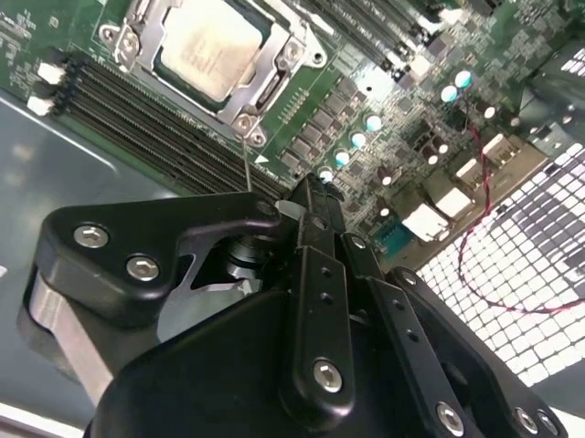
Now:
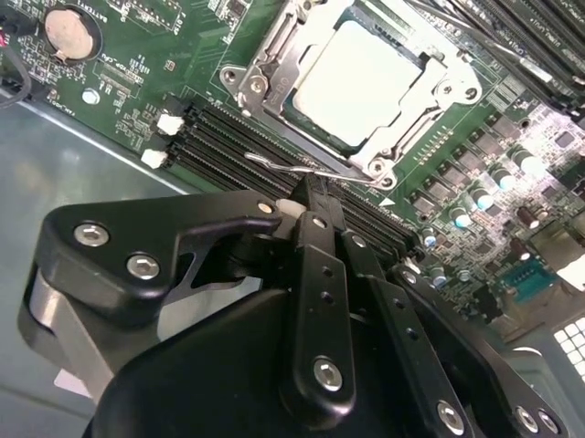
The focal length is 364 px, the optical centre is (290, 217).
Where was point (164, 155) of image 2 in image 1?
[49, 104]
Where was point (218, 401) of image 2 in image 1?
on the gripper
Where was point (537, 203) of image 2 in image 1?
[392, 164]
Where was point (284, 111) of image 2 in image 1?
[155, 68]
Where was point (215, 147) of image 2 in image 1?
[101, 101]
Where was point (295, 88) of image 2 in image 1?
[162, 47]
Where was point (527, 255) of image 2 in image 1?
[386, 211]
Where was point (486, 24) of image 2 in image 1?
out of view
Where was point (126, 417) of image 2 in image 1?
on the gripper
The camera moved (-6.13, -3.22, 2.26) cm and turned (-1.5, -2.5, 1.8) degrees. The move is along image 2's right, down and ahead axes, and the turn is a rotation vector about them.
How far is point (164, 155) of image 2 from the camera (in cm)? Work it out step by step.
Match in image 1: (49, 104)
Lens distortion: small
With the camera's turn undone = (49, 104) rotated by (1.5, 2.5, -1.8) degrees = (66, 104)
Disparity in x = 66 - 164 = -98 px
Pixels from centre = 66 - 290 = -224 px
Depth = (focal length × move right - pixels from centre × move ahead) / disparity = (364 × (-6.13) - (-224) × 2.26) / (-98) = (-2231.32 - (-506.24)) / (-98) = -1725.08 / (-98) = 17.6 cm
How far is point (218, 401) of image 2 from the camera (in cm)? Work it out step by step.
Match in image 1: it moves with the camera, so can't triangulate
Estimated depth ≈ 5.7 cm
